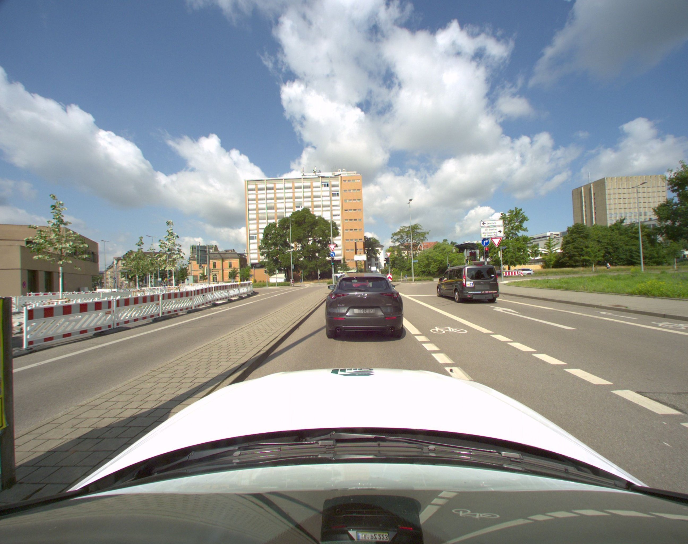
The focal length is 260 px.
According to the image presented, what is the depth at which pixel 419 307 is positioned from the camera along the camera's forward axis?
1095 centimetres

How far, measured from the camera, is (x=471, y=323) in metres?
7.41

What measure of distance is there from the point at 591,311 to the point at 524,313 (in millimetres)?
2476

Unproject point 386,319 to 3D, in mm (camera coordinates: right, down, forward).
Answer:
(793, 1003, 5386)

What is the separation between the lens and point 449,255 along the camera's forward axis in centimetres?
5476

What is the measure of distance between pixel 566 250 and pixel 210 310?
79.0m

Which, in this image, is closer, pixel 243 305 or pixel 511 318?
pixel 511 318

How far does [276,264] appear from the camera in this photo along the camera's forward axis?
66968mm

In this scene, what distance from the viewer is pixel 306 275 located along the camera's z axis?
3081 inches

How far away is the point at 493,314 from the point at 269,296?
1558cm

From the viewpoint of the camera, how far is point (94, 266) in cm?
3545

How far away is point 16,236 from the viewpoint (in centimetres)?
2470

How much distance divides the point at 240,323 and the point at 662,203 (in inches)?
3803

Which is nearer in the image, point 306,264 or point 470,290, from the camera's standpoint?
point 470,290

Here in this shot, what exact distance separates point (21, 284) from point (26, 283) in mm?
454

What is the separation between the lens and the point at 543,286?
17021 mm

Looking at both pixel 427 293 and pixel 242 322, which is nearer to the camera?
pixel 242 322

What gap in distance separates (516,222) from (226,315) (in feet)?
215

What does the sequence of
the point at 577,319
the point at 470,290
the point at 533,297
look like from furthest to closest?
the point at 533,297
the point at 470,290
the point at 577,319

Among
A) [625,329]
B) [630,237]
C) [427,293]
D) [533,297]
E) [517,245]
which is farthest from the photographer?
[630,237]

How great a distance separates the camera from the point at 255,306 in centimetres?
1299

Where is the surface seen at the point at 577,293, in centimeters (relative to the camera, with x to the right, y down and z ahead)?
(1192, 116, 1342)

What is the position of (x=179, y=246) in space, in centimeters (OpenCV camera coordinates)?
(-1259, -173, 1910)
